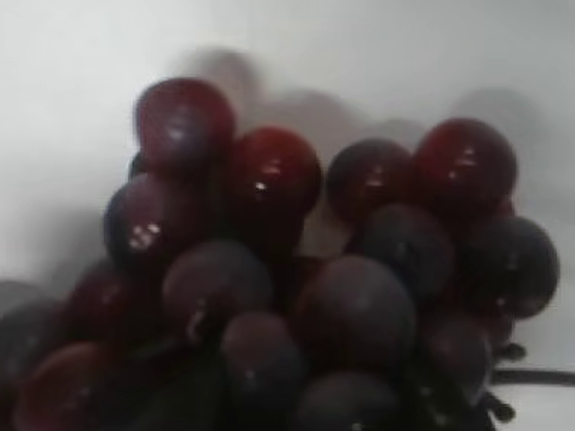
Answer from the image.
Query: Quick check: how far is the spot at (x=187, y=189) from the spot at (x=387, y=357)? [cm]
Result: Looks like 4.7 centimetres.
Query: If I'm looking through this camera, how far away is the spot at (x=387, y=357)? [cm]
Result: Roughly 10.0 centimetres.
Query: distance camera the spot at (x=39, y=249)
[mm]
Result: Around 168 millimetres.
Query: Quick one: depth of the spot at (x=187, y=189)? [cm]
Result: 12.7 centimetres.
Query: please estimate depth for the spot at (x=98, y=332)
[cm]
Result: The depth is 12.9 centimetres.
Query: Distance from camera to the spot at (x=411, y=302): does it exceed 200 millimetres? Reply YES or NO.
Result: NO
